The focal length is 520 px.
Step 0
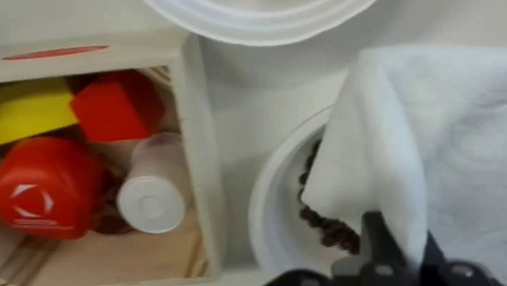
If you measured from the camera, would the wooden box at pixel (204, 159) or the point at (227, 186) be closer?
The wooden box at pixel (204, 159) sits closer.
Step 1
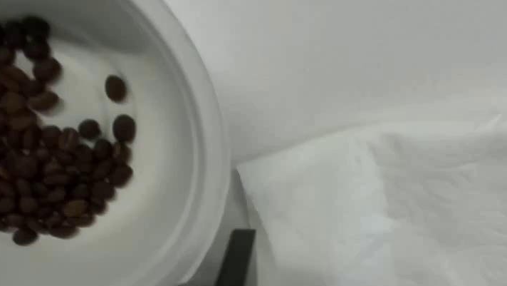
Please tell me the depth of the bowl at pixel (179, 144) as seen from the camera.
21.8 centimeters, roughly.
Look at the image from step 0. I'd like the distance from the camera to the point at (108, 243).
It's roughly 32.8 centimeters from the lens.
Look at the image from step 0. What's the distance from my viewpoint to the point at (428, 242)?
It's roughly 14.1 centimeters from the lens.
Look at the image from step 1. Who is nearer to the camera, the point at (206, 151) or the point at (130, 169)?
That would be the point at (206, 151).
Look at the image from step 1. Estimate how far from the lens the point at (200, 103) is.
Approximately 17.4 centimeters.
